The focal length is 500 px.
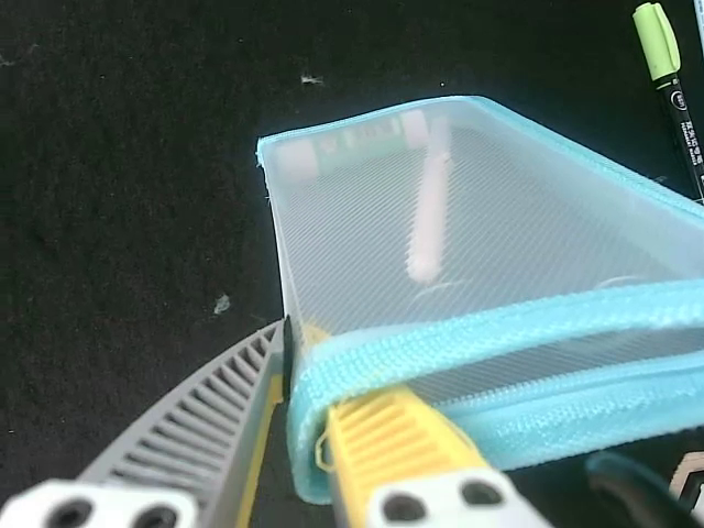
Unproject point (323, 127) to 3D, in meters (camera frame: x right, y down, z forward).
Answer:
(-0.009, -0.073, 0.280)

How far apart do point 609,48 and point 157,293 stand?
11.47 inches

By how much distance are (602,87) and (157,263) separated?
271 mm

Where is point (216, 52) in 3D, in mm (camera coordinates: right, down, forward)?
(-70, -117, 286)

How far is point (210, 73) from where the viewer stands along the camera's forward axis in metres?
0.286

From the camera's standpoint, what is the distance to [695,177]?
0.280m

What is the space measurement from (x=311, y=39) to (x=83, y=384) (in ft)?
0.780

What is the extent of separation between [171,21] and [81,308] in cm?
17.2

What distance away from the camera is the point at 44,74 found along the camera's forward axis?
28.9 centimetres

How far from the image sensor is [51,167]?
0.290 metres

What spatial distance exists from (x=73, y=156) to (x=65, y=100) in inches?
1.28

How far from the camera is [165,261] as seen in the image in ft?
0.946

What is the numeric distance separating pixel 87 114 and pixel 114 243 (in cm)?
7.5

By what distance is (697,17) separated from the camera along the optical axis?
28.0cm

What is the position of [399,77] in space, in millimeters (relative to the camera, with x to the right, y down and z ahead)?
(34, -102, 284)

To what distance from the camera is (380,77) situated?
28.4cm

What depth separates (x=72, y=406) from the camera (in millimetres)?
292

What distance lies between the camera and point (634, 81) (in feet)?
0.928
